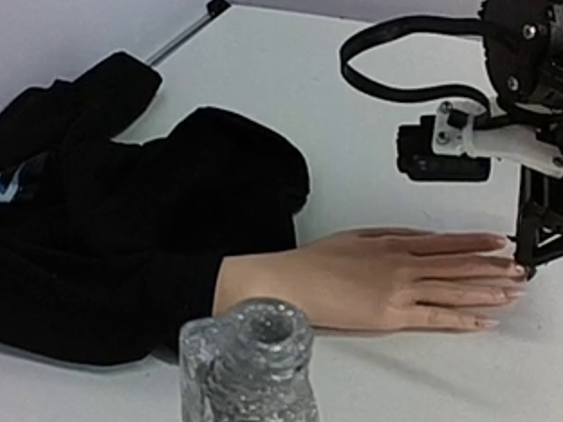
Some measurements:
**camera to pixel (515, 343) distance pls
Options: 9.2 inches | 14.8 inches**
14.8 inches

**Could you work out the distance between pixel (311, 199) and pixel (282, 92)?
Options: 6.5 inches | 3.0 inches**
6.5 inches

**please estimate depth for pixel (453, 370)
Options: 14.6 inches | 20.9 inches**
14.6 inches

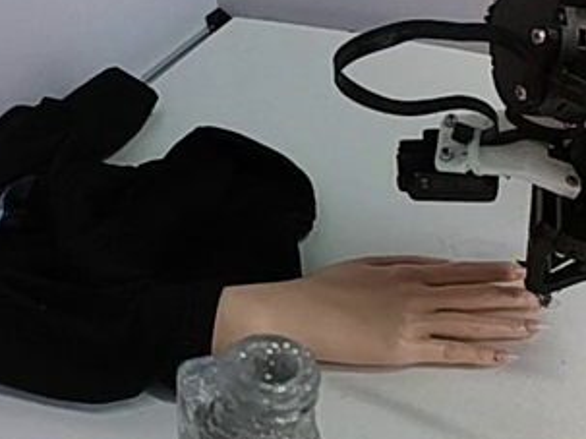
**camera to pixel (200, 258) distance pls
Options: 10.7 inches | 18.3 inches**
18.3 inches

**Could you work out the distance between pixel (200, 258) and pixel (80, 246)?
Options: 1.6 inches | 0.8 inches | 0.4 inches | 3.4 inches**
3.4 inches

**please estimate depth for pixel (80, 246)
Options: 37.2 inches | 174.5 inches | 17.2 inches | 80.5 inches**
17.2 inches

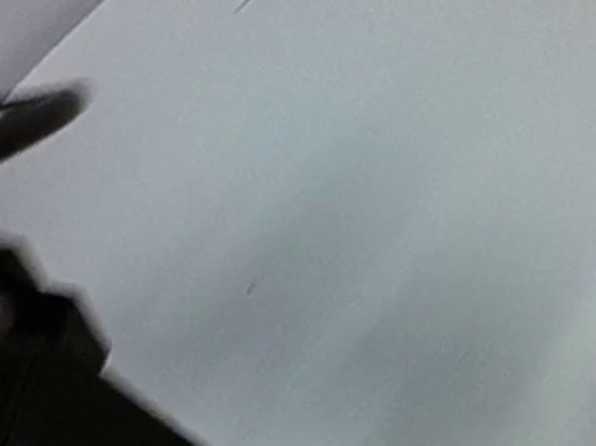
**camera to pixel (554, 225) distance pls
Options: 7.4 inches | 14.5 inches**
14.5 inches

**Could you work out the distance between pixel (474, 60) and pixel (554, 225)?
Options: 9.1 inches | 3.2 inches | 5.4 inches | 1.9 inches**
5.4 inches

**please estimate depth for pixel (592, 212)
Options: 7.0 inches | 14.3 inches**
14.3 inches

